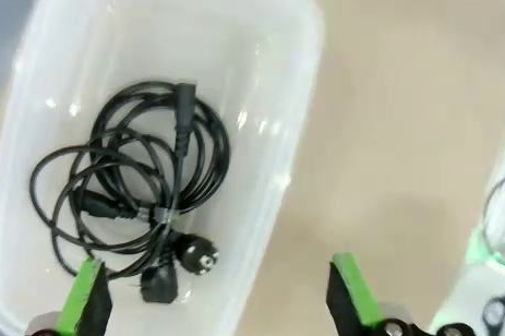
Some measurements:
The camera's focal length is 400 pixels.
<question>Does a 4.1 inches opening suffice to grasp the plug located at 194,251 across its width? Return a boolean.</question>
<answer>True</answer>
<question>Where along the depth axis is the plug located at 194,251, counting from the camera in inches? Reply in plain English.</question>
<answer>The picture puts the plug located at 194,251 at a depth of 14.0 inches.</answer>
